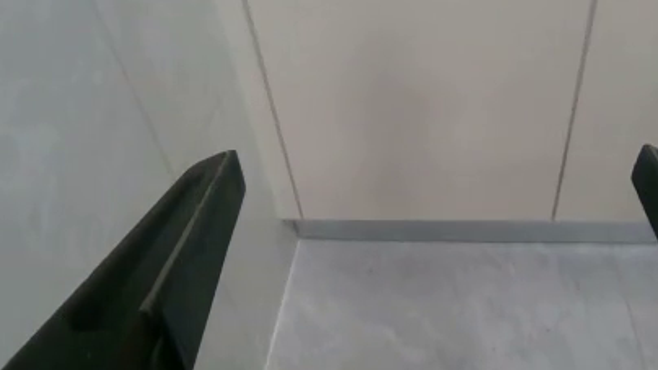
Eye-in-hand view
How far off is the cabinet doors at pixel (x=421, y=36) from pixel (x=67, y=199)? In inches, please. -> 15.5 in.
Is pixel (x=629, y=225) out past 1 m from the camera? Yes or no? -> No.
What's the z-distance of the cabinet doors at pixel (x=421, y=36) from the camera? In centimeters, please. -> 60.0 cm.
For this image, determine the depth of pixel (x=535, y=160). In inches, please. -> 27.4 in.
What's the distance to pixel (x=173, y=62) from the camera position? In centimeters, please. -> 51.9 cm.
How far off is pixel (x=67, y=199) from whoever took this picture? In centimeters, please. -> 40.0 cm.
